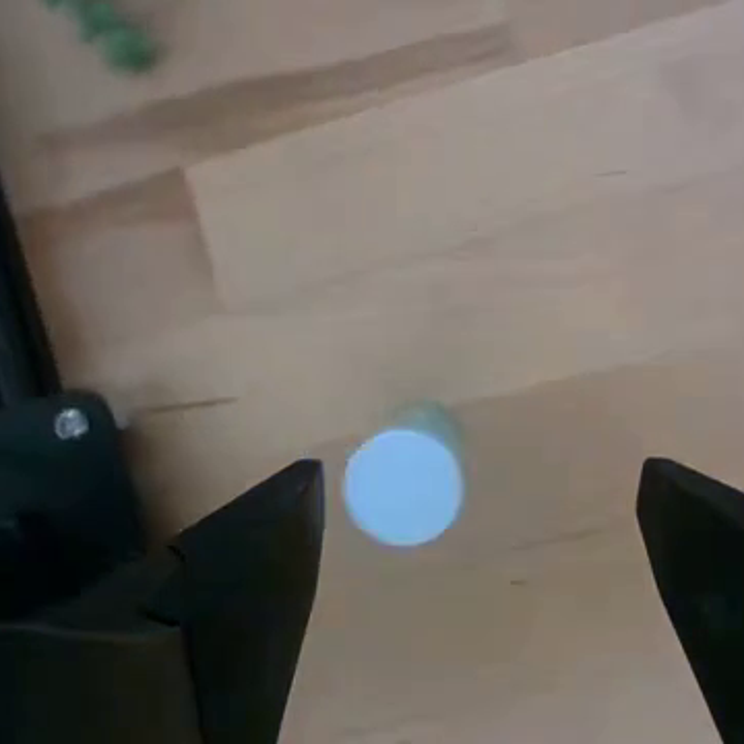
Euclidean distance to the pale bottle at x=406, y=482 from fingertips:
41 mm
